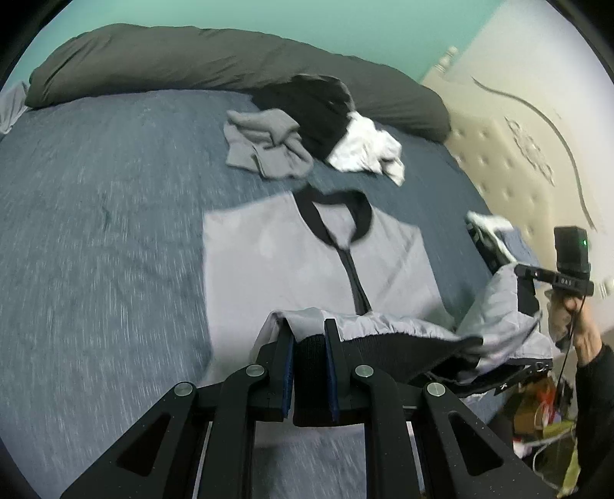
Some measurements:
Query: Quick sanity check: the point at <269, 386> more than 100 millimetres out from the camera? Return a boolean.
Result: False
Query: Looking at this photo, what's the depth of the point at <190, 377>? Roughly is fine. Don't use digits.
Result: Two hundred thirty-one millimetres.
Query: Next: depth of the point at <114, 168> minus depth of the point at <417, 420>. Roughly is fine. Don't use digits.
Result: Two hundred fifty-seven millimetres.
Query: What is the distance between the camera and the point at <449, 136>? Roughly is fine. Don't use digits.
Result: One thousand seventeen millimetres.
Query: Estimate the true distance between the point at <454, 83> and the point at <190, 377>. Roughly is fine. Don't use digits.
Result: One thousand six hundred forty-two millimetres.
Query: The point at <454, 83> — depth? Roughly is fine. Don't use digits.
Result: Eight hundred seventy millimetres.
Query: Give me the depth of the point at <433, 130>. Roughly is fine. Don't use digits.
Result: Eight hundred eighty-seven millimetres.
